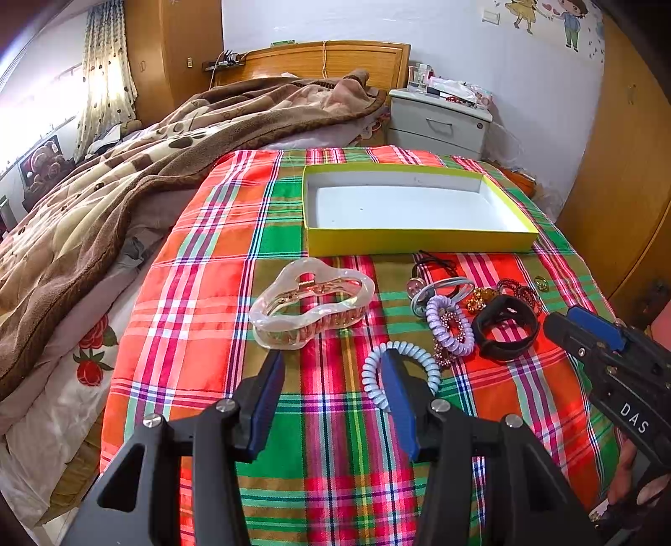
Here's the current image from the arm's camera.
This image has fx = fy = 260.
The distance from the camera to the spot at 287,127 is 0.560 metres.
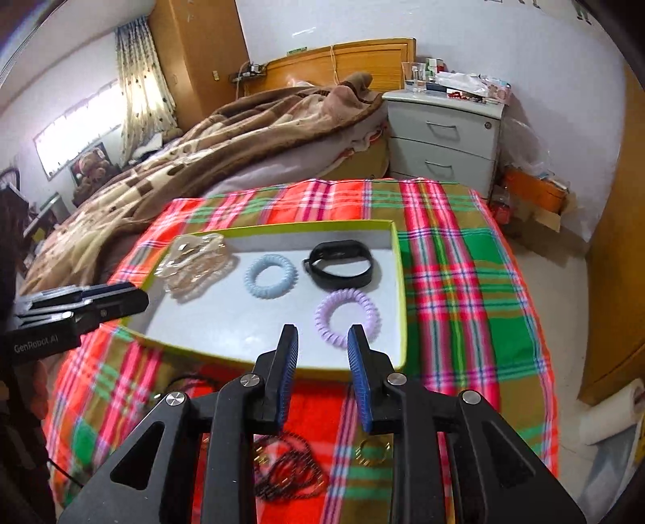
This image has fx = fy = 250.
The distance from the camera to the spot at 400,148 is 0.782 metres.
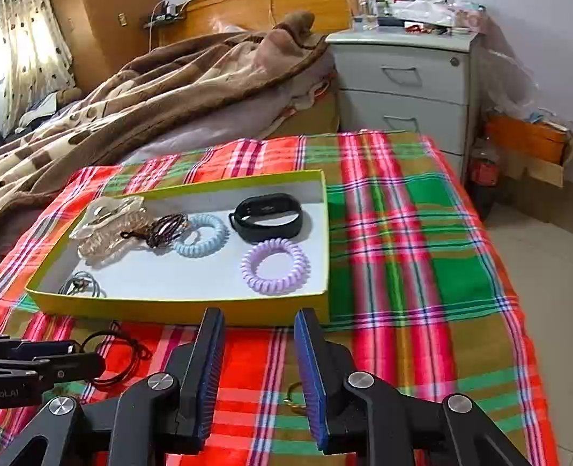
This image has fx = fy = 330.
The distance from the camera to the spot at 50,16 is 1.631 metres.
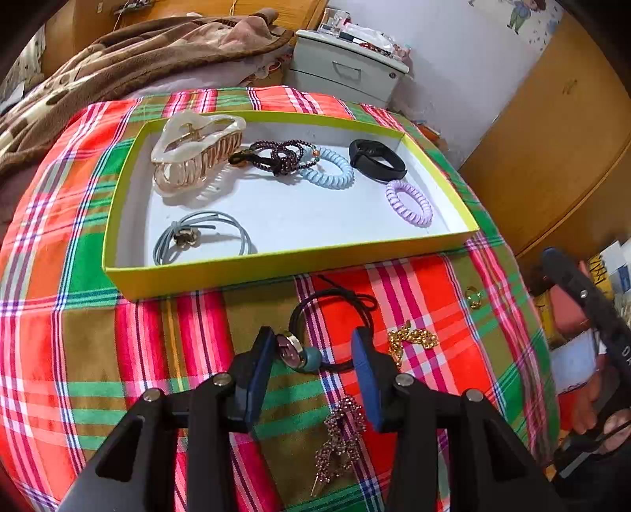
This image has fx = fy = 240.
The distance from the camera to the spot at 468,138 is 1.015 metres.
